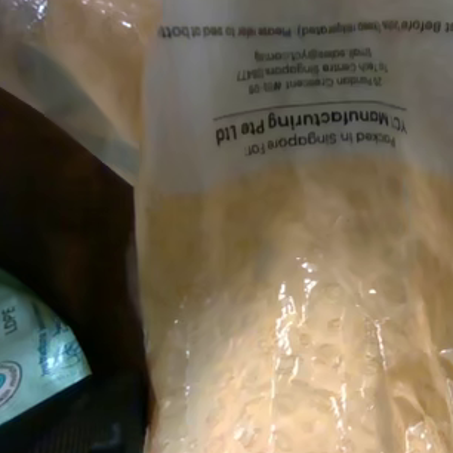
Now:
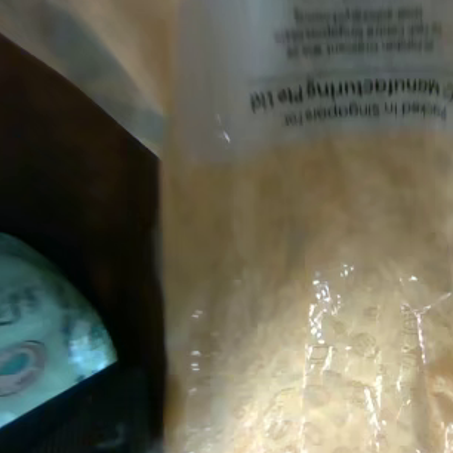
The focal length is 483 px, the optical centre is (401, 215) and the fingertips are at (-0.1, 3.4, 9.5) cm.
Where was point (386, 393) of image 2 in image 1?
[351, 400]
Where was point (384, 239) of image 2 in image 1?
[343, 255]
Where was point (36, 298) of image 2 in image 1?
[12, 319]
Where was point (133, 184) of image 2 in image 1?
[106, 207]
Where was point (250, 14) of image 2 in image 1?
[214, 55]
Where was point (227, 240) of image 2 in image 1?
[197, 261]
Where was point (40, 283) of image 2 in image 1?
[17, 305]
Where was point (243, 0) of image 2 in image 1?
[205, 42]
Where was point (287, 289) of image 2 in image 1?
[254, 305]
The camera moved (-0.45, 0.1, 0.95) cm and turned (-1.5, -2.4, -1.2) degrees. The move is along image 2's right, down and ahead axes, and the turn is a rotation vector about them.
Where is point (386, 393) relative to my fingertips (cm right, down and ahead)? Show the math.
In image 1: (351, 400)
Lens distortion: small
Without the rotation = (351, 400) rotated by (1.5, 2.4, 1.2) degrees = (368, 384)
Disparity in x = 368 − 386 = -18 px
Pixels from centre = 368 − 401 = -33 px
Depth = (focal length × move right − pixels from centre × move ahead) / disparity = (483 × (-0.45) − (-33) × 0.95) / (-18) = (-217.35 − (-31.35)) / (-18) = -186 / (-18) = 10.3 cm
Right of the camera = (x − centre x) × depth / focal length = (386 − 401) × 10.3 / 483 = -0.3 cm
Down from the camera = (y − centre y) × depth / focal length = (393 − 215) × 10.3 / 483 = 3.8 cm
Offset = (right, down, depth) − fingertips = (-0.3, 3.8, 10.3) − (-0.1, 3.4, 9.5) = (-0.2, 0.4, 0.8) cm
Between the fingers? yes
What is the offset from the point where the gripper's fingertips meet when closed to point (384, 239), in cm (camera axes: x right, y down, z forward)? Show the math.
In image 1: (343, 255)
Lens distortion: small
Without the rotation = (343, 255) rotated by (1.5, 2.4, 1.2) degrees = (363, 241)
Disparity in x = 363 − 384 = -21 px
Pixels from centre = 363 − 401 = -38 px
Depth = (focal length × move right − pixels from centre × move ahead) / disparity = (483 × (-0.45) − (-38) × 0.95) / (-21) = (-217.35 − (-36.1)) / (-21) = -181.25 / (-21) = 8.6 cm
Right of the camera = (x − centre x) × depth / focal length = (384 − 401) × 8.6 / 483 = -0.3 cm
Down from the camera = (y − centre y) × depth / focal length = (239 − 215) × 8.6 / 483 = 0.4 cm
Offset = (right, down, depth) − fingertips = (-0.3, 0.4, 8.6) − (-0.1, 3.4, 9.5) = (-0.2, -3.0, -0.9) cm
Between the fingers? no
